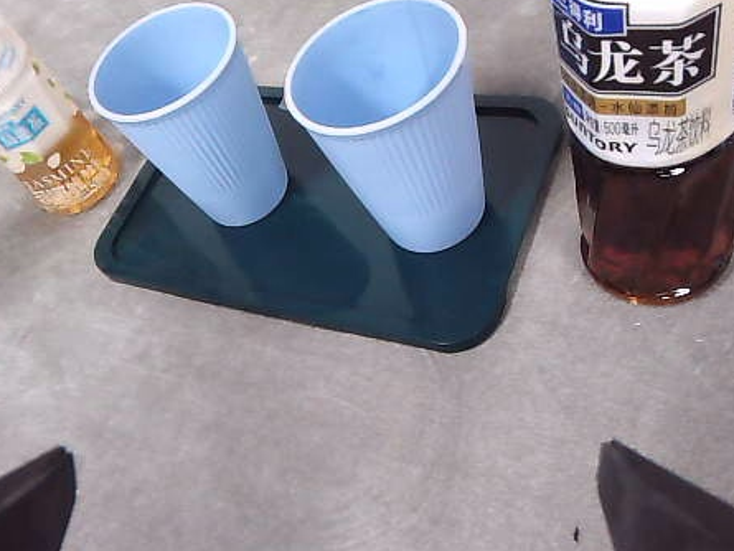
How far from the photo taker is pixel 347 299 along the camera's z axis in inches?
15.51

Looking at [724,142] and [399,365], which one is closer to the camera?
[724,142]

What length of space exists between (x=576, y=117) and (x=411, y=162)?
0.078 m

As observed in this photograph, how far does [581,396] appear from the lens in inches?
13.03

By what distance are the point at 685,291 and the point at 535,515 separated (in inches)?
4.66

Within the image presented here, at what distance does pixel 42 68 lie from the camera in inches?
17.74

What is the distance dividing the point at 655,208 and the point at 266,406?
205mm

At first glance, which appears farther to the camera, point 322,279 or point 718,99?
point 322,279

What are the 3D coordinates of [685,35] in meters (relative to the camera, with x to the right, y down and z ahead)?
(0.091, -0.069, 0.220)

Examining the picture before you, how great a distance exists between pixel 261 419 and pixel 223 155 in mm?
141

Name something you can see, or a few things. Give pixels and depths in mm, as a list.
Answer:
- tray (324, 268): 411 mm
- oolong bottle (654, 94): 240 mm
- jasmine bottle (12, 94): 428 mm

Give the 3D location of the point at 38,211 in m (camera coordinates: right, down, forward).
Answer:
(-0.233, -0.045, 0.521)

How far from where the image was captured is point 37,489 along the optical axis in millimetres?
106

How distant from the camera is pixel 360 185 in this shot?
0.348 metres

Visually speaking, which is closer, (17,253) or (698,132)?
(698,132)

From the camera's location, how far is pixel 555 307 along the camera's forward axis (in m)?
0.359

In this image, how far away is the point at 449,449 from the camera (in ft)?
1.101

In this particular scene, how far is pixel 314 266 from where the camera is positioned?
0.414 m
